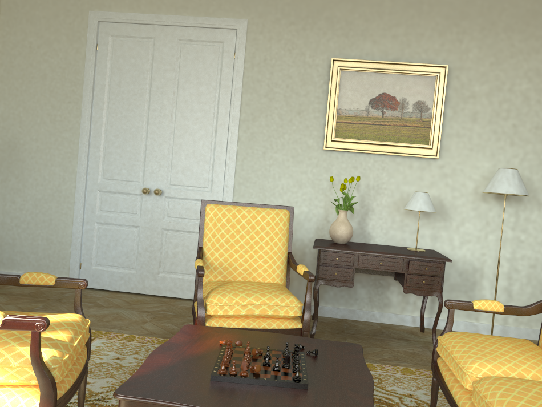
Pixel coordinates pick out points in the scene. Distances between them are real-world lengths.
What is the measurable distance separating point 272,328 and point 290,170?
2205 mm

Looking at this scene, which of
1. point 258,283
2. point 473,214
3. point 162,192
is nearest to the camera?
point 258,283

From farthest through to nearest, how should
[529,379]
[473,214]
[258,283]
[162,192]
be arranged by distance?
[162,192]
[473,214]
[258,283]
[529,379]

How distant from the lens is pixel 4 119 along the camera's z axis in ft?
17.2

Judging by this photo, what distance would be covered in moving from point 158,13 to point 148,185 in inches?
67.5

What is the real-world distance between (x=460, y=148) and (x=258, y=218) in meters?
2.32

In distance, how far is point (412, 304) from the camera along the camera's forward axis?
484 centimetres

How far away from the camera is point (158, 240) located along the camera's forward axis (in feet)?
16.8

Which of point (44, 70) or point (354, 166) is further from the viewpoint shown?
point (44, 70)

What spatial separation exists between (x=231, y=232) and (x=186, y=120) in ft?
6.43

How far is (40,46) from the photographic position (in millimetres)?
5192

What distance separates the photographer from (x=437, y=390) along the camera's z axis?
267cm

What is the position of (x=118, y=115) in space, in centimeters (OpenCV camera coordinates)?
(-154, -89, 513)

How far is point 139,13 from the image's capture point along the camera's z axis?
505cm

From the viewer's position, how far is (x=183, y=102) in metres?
5.05

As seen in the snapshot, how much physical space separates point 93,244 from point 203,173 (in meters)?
1.35

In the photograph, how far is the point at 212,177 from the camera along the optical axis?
5.04m

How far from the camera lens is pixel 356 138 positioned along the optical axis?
15.9 ft

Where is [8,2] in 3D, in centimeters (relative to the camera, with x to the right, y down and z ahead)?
(-270, -206, 522)

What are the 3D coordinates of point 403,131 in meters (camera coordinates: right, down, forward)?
(1.26, -0.69, 4.80)

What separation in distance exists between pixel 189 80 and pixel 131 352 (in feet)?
8.97

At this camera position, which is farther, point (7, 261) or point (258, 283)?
point (7, 261)

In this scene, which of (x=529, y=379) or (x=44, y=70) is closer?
(x=529, y=379)
